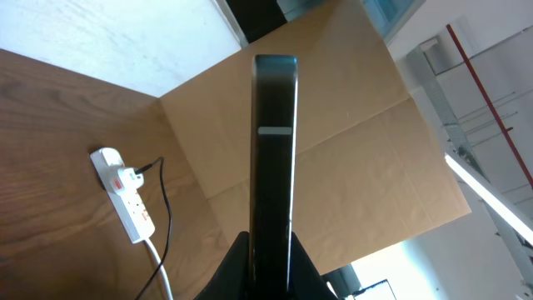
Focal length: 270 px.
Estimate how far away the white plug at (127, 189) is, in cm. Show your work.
Physical span ≈ 21.0 cm
Opposite edges: (106, 147), (150, 235)
Span in the image = √((150 − 106)² + (235 − 147)²) = 98 px
Depth = focal length × physical span ÷ span in the image = 270 × 21.0 ÷ 98 = 57.9 cm
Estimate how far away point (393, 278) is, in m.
3.534
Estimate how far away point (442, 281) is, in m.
3.467
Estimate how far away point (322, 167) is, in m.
0.935
